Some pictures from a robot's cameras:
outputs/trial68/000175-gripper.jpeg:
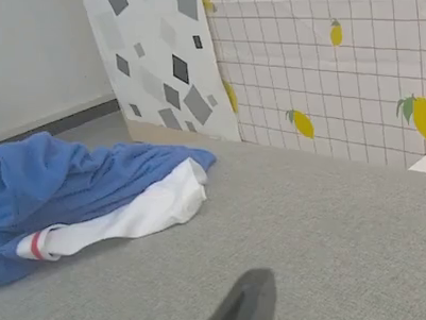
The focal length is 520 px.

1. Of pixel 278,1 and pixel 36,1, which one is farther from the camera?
pixel 36,1
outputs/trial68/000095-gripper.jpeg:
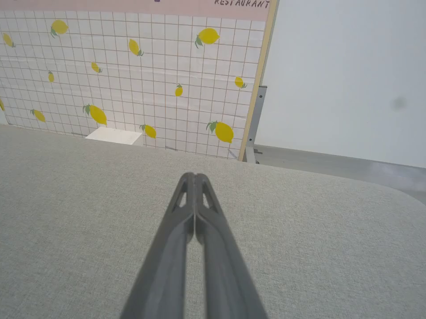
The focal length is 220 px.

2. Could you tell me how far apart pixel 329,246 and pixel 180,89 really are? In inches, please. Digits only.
29
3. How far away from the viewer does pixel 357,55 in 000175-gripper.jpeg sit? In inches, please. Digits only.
40
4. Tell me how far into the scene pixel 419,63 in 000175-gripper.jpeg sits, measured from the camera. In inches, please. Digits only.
36
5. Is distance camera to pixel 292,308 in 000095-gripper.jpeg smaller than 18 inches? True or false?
True.
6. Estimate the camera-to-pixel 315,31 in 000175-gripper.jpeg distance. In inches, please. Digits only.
43
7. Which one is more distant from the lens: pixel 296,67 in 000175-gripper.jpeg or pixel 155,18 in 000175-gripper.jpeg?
pixel 155,18 in 000175-gripper.jpeg
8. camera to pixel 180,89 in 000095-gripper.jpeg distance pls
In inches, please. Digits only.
34
